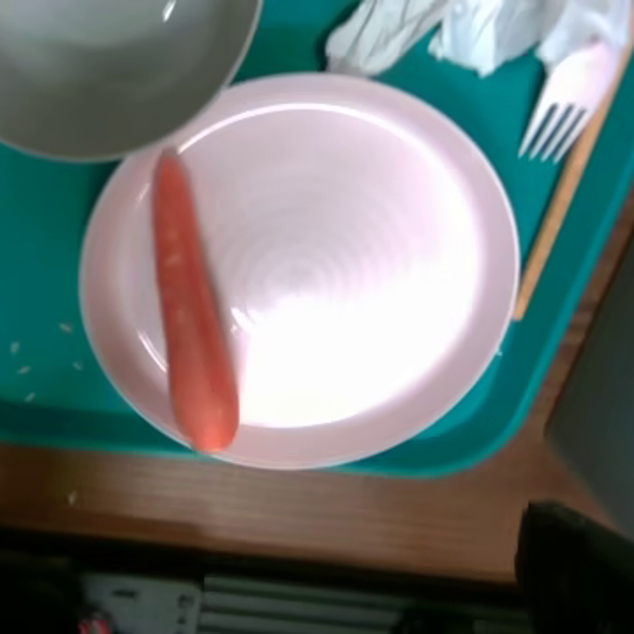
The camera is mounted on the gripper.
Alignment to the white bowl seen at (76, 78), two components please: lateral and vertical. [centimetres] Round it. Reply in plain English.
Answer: Lining the jaws up with the white bowl seen at (76, 78) requires a translation of 6 cm left and 6 cm up.
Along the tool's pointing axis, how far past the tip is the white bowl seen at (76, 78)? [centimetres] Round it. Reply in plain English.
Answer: The remaining forward travel before the fingers are even with the white bowl seen at (76, 78) is 16 cm.
